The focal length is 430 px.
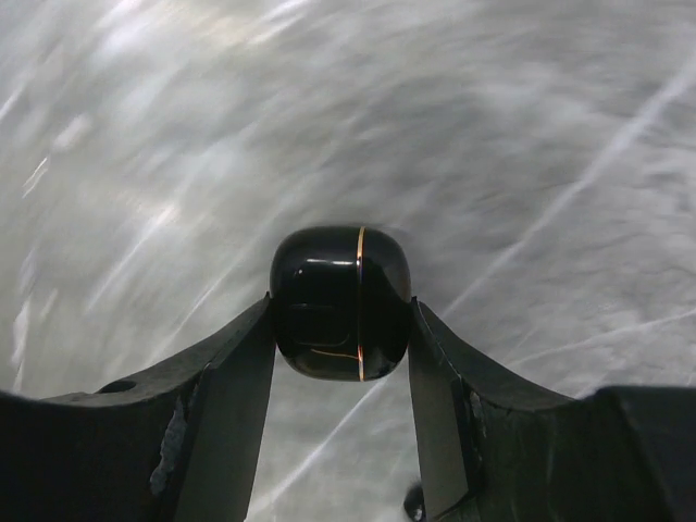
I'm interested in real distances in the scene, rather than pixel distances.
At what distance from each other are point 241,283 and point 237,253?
1.1 centimetres

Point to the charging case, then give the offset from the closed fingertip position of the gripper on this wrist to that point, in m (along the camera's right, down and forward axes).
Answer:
(340, 294), offset (0.001, -0.008, -0.022)

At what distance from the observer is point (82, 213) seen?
14.0 cm

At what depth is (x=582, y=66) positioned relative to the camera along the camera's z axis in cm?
13.8

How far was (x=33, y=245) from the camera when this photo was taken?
0.466ft

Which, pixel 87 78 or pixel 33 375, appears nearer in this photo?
pixel 87 78

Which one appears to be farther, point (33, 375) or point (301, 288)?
point (33, 375)

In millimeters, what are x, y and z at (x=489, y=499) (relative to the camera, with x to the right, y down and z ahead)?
(20, 36, 63)

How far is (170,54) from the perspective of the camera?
12.6 cm

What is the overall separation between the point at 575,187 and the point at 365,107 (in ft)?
0.263

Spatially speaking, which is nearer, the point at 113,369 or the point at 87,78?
the point at 87,78

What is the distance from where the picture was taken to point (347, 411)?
0.177 m

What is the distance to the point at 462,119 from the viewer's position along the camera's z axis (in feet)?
0.460

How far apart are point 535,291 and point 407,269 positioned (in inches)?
2.38

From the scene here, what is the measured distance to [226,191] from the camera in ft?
0.465

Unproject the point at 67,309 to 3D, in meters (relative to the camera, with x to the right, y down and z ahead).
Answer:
(-0.103, 0.018, 0.151)

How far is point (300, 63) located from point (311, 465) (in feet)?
0.524

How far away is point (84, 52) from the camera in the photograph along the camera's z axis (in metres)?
0.124
